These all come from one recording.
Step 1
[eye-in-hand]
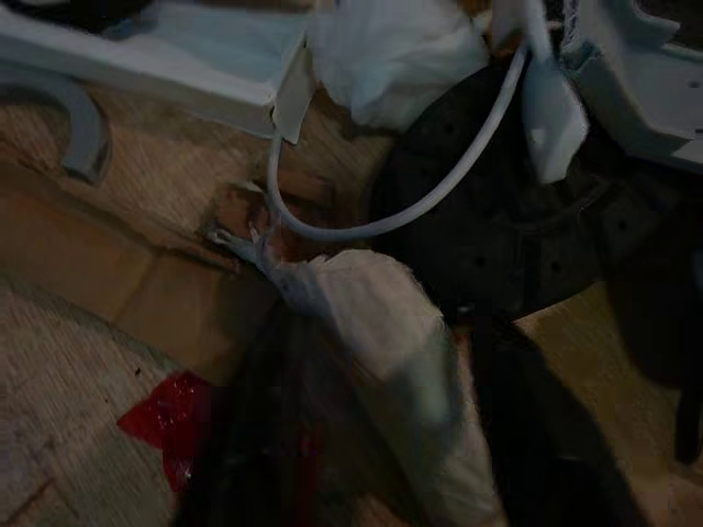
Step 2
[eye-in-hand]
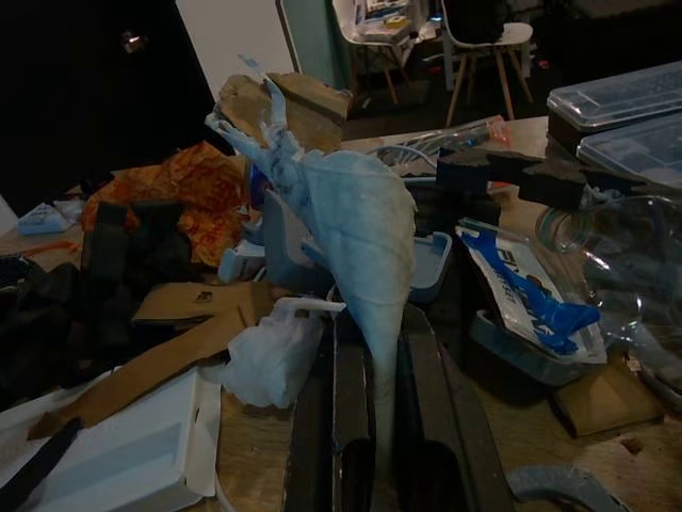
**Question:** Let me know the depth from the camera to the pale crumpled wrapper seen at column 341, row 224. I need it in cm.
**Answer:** 8.4 centimeters

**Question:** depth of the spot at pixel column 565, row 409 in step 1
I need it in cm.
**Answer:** 7.1 centimeters

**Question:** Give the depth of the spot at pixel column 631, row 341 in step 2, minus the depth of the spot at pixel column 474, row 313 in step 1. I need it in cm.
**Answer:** 5.9 centimeters

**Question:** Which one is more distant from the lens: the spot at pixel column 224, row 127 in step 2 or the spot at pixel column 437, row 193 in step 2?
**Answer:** the spot at pixel column 437, row 193 in step 2

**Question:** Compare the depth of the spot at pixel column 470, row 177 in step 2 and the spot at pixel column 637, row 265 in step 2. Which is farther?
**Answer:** the spot at pixel column 470, row 177 in step 2

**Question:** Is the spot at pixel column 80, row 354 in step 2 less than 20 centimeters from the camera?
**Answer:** no

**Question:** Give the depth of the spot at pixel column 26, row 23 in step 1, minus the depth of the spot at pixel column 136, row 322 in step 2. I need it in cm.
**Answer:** -14.1 centimeters

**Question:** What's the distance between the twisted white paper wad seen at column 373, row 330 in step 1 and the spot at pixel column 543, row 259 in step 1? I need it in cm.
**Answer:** 5.6 centimeters

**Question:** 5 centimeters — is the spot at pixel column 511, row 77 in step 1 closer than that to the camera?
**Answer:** no

